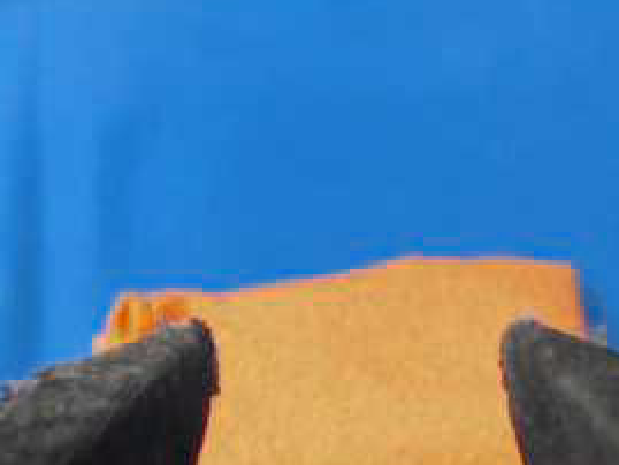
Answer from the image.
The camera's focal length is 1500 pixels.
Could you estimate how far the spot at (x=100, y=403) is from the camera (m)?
0.121

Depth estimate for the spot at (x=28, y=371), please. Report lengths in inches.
18.1

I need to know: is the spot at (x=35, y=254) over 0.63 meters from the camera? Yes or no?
no

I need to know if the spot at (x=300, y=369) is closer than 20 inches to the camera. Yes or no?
yes

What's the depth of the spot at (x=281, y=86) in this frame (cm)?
54.1

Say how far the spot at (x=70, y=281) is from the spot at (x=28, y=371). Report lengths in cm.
3.8

